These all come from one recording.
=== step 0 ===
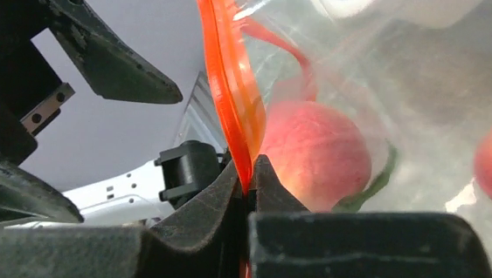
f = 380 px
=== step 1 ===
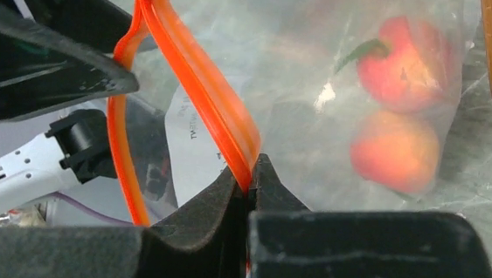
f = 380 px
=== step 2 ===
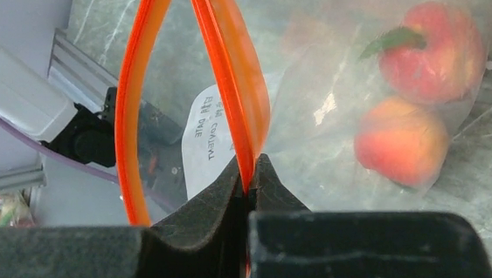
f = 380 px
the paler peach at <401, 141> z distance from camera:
10.7 inches
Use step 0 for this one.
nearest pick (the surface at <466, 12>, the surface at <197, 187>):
the surface at <466, 12>
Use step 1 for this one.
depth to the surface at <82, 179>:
18.7 inches
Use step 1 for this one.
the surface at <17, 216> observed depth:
32.1 inches
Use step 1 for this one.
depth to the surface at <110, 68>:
8.1 inches
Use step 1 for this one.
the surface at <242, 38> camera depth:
18.4 inches
